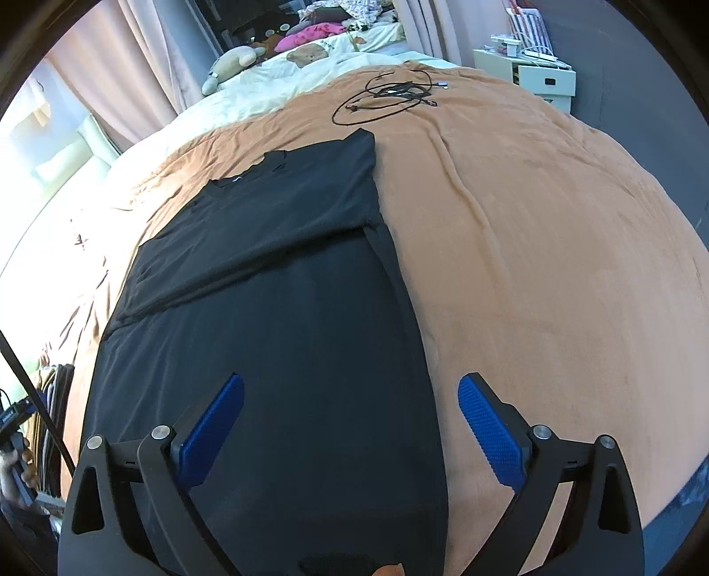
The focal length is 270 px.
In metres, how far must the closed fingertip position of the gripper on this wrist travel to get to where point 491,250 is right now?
0.217

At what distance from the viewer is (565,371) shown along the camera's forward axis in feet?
0.561

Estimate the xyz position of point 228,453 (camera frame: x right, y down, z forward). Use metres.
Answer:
(-0.113, 0.145, 0.208)

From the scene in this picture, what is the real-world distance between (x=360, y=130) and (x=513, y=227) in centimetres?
34.8

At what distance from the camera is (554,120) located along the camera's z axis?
36.5 cm

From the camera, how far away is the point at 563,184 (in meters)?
0.276

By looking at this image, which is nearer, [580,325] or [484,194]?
[580,325]

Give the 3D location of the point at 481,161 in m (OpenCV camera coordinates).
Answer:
(0.198, -0.203, 0.352)

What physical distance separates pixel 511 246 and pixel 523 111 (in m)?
0.430

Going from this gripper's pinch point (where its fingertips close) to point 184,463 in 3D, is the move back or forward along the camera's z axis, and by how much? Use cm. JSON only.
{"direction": "back", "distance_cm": 7.1}

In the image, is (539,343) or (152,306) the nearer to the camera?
(539,343)

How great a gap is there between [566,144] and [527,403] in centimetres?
44.4

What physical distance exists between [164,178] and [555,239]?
1.123 meters

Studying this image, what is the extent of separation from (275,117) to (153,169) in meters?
0.539

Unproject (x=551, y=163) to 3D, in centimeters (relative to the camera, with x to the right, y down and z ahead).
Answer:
(30.5, -20.1, 30.4)

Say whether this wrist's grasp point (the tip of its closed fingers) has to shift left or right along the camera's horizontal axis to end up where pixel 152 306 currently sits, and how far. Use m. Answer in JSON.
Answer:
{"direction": "left", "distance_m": 0.315}

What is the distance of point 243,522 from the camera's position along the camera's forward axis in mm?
159

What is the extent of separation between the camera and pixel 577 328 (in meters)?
0.185

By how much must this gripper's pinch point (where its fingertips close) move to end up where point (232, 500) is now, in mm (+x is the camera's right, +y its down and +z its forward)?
(-104, 141, 46)

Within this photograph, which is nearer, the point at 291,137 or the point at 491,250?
the point at 491,250

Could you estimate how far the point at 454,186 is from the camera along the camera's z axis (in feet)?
1.110

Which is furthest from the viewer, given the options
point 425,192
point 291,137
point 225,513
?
point 291,137

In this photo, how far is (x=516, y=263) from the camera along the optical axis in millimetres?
246

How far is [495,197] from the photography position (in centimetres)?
30.5

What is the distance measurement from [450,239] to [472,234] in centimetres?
2.7

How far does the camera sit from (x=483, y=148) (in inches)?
14.66

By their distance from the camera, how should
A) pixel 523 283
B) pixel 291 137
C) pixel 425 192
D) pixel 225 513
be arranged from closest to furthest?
pixel 225 513, pixel 523 283, pixel 425 192, pixel 291 137
